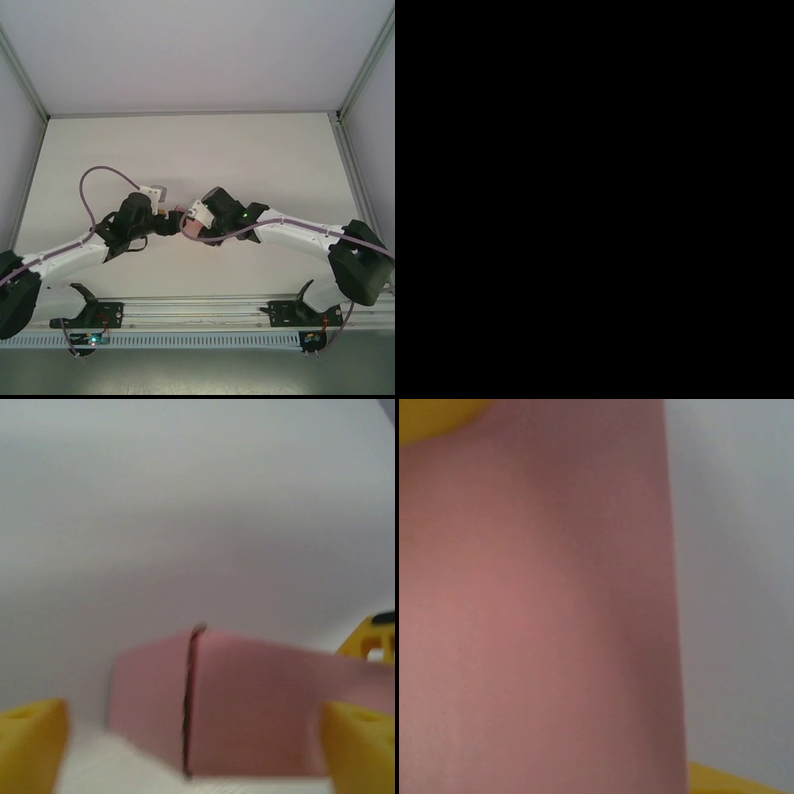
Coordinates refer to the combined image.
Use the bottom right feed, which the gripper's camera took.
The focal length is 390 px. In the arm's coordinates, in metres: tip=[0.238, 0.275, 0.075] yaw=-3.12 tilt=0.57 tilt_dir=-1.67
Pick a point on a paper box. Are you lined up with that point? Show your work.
Paper box: at (526, 624)
Where the gripper would land: (547, 762)
Error right in the image ≈ -0.005 m
Error up in the image ≈ 0.029 m
Image right, in the arm's axes = (cos(yaw), sin(yaw)) = (cos(-3.12), sin(-3.12)) = (-1.000, -0.022)
Image up, in the arm's axes = (-sin(yaw), cos(yaw)) = (0.022, -1.000)
Move = error right × image right + error up × image up = -0.005 × (-1.000, -0.022) + 0.029 × (0.022, -1.000) = (0.006, -0.029) m
Target = tip + move = (0.238, 0.275) + (0.006, -0.029) = (0.244, 0.246) m
Length of the move = √(0.006² + (-0.029)²) = 0.030 m
Lined up (within 0.02 m)? 0.030 ≥ 0.02, so no
